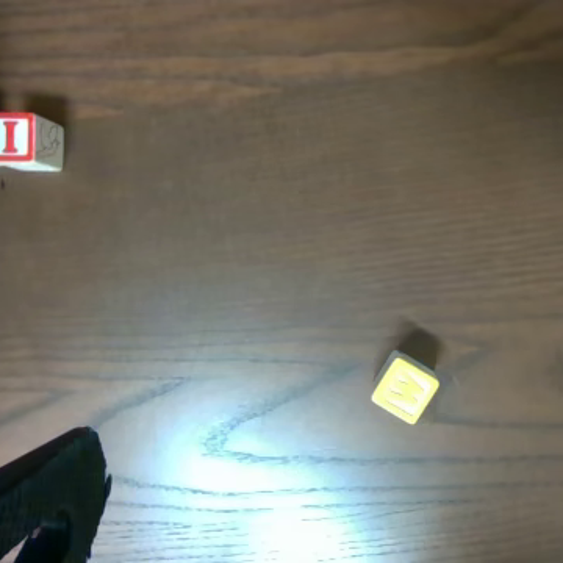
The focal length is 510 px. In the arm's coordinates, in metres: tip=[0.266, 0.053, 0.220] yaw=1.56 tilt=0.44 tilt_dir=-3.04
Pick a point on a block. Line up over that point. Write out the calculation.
Block: at (27, 135)
Spot straight below the gripper: (365, 337)
Error right in the picture ~ -0.204 m
Error up in the picture ~ 0.124 m
Picture right, in the arm's axes = (cos(yaw), sin(yaw)) = (cos(1.56), sin(1.56)) = (0.011, 1.000)
Picture up, in the arm's axes = (-sin(yaw), cos(yaw)) = (-1.000, 0.011)
Move = error right * picture right + error up * picture up = -0.204 * (0.011, 1.000) + 0.124 * (-1.000, 0.011) = (-0.126, -0.203) m
Target = tip + move = (0.266, 0.053) + (-0.126, -0.203) = (0.140, -0.150) m
Length of the move = sqrt((-0.126)**2 + (-0.203)**2) = 0.239 m
Lined up to begin with (within 0.02 m)? 0.239 >= 0.02, so no
